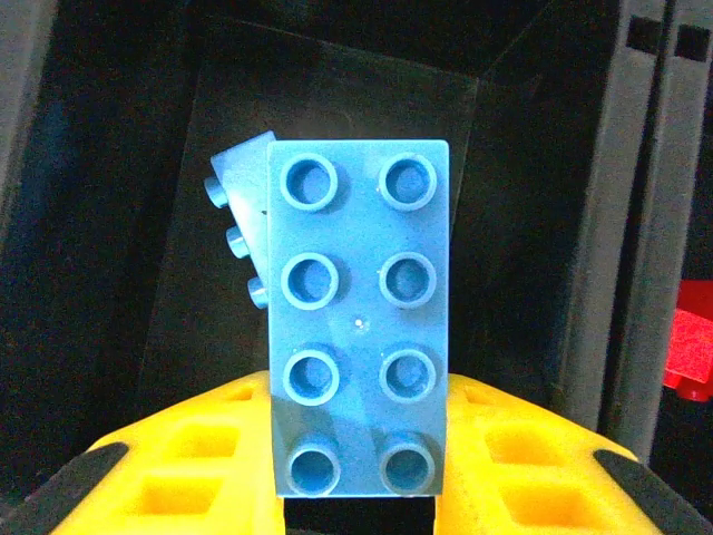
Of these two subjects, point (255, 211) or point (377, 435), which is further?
point (255, 211)

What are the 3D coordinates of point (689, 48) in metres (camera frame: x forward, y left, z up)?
(0.086, -0.067, 0.043)

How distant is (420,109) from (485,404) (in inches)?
4.38

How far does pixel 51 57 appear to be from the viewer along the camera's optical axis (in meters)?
0.076

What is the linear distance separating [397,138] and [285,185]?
0.328 feet

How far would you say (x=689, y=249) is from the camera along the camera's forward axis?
0.547 feet

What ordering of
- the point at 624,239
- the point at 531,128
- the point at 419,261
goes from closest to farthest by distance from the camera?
the point at 419,261
the point at 624,239
the point at 531,128

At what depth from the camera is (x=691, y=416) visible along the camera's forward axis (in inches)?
6.44

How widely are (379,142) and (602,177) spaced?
4.7cm

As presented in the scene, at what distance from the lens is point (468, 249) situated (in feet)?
0.459

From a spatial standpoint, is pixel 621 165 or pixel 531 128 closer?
pixel 621 165

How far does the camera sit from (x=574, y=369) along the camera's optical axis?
0.082 metres

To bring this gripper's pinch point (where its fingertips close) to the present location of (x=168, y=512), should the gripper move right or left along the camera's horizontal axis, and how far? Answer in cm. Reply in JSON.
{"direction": "left", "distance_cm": 2.5}

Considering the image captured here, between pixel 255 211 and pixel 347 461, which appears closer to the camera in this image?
pixel 347 461

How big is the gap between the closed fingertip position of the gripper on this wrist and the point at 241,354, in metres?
0.066

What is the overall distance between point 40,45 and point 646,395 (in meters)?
0.125

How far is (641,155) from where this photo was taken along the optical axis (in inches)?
3.33

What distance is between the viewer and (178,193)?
14.6 centimetres

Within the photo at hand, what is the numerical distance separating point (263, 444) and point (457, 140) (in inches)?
5.01

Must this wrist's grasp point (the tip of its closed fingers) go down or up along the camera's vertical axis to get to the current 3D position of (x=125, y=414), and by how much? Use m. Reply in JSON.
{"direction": "down", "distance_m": 0.018}

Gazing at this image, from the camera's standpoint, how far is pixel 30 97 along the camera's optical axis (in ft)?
0.243

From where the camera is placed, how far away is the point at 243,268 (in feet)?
0.489

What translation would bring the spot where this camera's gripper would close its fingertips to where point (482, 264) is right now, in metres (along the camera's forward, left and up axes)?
(0.032, -0.036, 0.030)

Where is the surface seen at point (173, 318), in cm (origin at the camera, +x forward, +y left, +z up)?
(14.3, 6.0, -1.7)

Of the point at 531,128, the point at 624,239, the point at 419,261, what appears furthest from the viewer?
the point at 531,128

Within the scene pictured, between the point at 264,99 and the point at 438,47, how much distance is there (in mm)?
61

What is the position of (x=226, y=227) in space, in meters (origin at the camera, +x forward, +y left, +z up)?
(0.148, 0.044, 0.013)
